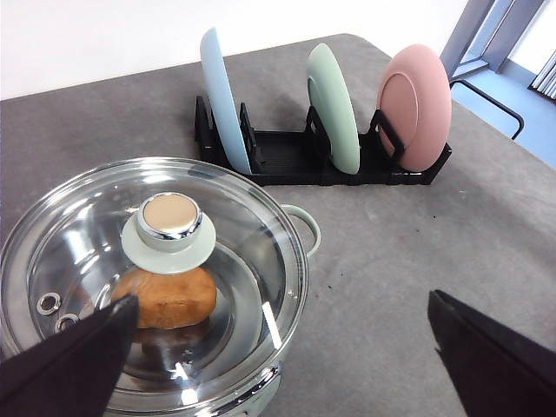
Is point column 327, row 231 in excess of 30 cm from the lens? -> Yes
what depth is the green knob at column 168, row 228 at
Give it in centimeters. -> 28.7 cm
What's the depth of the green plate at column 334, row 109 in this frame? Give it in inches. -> 21.2 in
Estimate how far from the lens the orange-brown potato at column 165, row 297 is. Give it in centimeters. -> 35.5 cm
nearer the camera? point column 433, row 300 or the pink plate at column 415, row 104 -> Point column 433, row 300
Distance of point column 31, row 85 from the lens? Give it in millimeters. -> 636 mm
